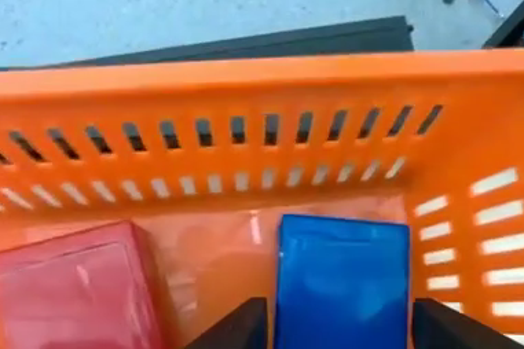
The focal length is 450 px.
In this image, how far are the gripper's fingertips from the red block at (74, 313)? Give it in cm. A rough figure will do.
about 7cm
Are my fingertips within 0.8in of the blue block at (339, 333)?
yes
